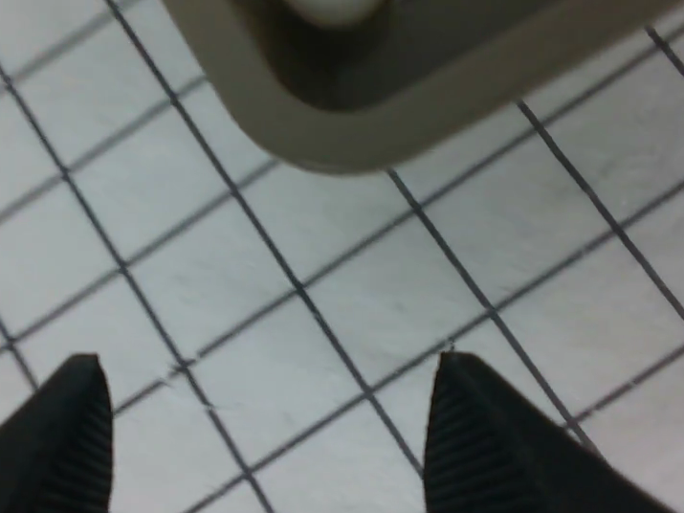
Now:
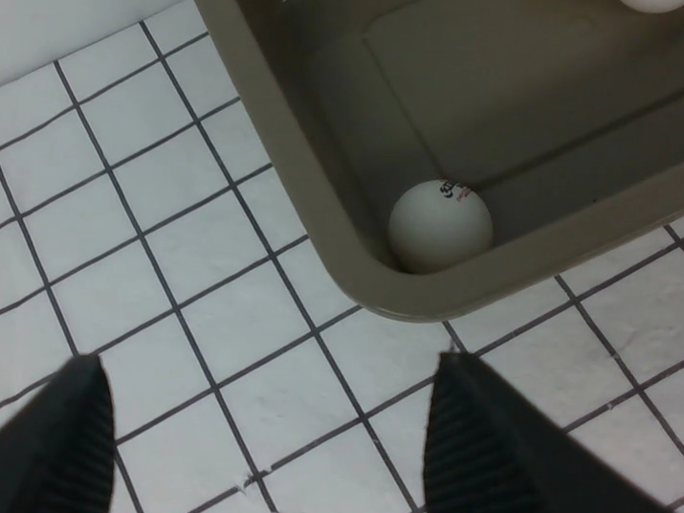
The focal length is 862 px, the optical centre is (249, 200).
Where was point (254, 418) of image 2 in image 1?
[173, 300]
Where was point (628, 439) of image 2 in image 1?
[607, 290]
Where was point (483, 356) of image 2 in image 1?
[434, 204]
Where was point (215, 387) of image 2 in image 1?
[123, 266]
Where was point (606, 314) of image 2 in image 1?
[575, 141]
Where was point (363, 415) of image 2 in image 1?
[299, 286]
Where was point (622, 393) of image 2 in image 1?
[598, 236]
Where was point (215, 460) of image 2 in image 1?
[132, 351]
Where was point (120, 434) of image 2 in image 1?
[15, 329]
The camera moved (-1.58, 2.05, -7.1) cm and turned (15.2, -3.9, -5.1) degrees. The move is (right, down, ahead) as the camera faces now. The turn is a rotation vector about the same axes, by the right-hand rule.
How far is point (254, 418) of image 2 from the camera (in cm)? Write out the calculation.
Same point in image 1: (173, 300)
Lens distortion: small
Corrected for the turn = (173, 300) rotated by (-15.2, 3.9, 5.1) degrees = (209, 539)
Parallax in y = 539 − 418 = 121 px
Pixels from centre = 539 − 200 = 339 px
Depth = (focal length × move down − pixels from centre × move ahead) / parallax = (862 × 2.05 − 339 × (-7.1)) / 121 = (1767.1 − (-2406.9)) / 121 = 4174 / 121 = 34.5 cm
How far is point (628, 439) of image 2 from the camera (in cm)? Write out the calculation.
Same point in image 1: (607, 290)
Lens distortion: small
Corrected for the turn = (607, 290) rotated by (-15.2, 3.9, 5.1) degrees = (686, 580)
Parallax in y = 580 − 439 = 141 px
Pixels from centre = 580 − 200 = 380 px
Depth = (focal length × move down − pixels from centre × move ahead) / parallax = (862 × 2.05 − 380 × (-7.1)) / 141 = (1767.1 − (-2698)) / 141 = 4465.1 / 141 = 31.7 cm
